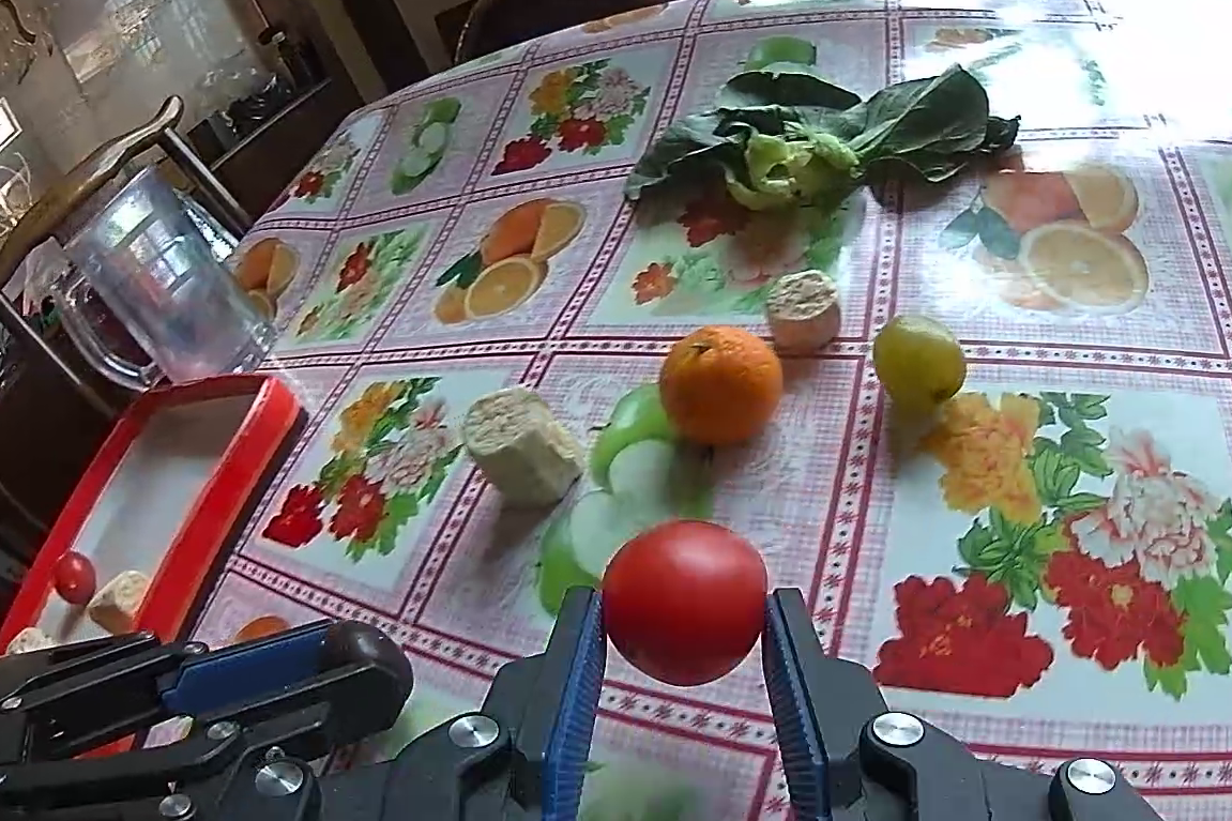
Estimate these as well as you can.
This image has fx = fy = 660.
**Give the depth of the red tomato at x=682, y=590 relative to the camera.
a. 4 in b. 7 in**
a. 4 in

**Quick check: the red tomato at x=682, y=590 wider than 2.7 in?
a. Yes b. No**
b. No

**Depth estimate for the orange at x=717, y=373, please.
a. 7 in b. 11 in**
a. 7 in

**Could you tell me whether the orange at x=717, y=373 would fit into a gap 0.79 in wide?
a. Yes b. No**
b. No

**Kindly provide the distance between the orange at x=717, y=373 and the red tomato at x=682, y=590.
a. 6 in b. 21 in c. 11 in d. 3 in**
d. 3 in

